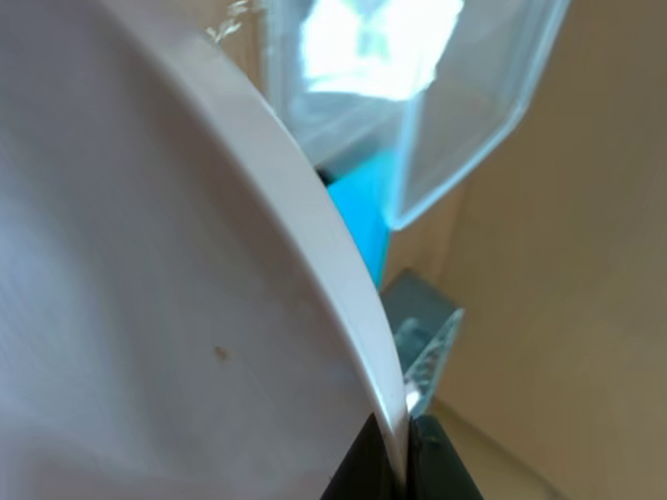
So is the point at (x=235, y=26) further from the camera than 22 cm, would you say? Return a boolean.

True

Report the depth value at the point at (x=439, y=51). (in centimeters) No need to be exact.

Roughly 40 cm.

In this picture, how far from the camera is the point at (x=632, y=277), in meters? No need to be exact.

Roughly 0.67 m.

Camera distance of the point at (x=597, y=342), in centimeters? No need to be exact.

The depth is 79 cm.

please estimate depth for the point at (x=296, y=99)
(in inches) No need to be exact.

Close to 13 in.

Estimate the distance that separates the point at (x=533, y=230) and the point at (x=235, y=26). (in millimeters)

approx 596 mm

